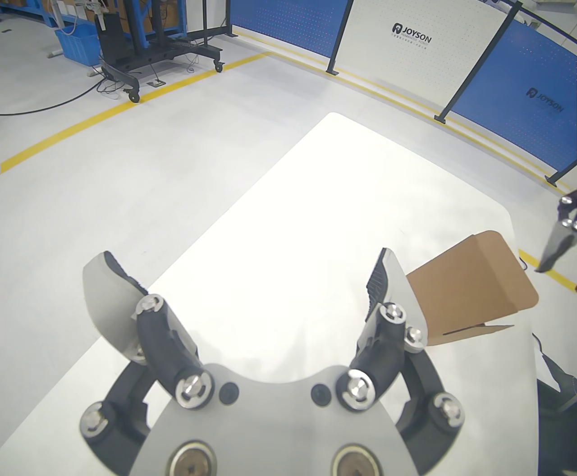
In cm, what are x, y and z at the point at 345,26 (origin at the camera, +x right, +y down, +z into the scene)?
(76.8, -237.0, 221.8)

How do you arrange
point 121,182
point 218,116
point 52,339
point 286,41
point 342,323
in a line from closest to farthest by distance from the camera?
point 342,323, point 52,339, point 121,182, point 218,116, point 286,41

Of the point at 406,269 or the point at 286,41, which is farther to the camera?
the point at 286,41

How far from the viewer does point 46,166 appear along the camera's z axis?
1.102 metres

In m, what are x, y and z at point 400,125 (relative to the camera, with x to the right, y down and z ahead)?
(1.284, -1.199, 2.145)

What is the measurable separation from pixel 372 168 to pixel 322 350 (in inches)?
17.31

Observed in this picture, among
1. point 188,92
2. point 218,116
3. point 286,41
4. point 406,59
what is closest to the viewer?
point 218,116

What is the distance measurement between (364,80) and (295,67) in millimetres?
851

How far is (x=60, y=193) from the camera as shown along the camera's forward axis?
1028 mm

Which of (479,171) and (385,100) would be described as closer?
(479,171)

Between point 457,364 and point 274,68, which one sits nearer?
point 457,364

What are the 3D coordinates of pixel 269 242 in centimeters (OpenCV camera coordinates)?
(-1.0, 0.0, 34.3)

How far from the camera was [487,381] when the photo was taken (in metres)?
0.294

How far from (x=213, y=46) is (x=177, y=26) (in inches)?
16.18

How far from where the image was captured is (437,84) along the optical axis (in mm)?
2159

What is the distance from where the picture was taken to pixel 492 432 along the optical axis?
25.5 cm

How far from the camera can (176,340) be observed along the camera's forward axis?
3.07 inches

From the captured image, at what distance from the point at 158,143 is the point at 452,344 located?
1644mm

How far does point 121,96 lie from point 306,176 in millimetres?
1961

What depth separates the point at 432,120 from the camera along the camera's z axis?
238.3 centimetres

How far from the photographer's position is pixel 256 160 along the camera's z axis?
1418 millimetres

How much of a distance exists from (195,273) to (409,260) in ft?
1.204

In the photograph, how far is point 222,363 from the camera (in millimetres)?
241
